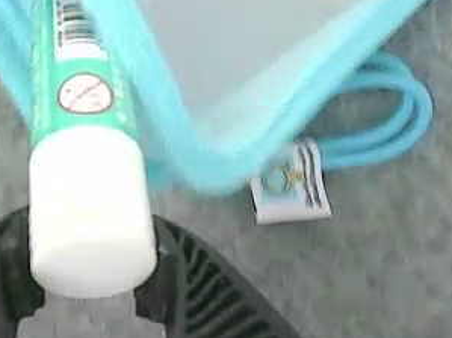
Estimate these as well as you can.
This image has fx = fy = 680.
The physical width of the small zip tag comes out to 0.028 m.
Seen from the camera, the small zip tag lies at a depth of 0.261 m.
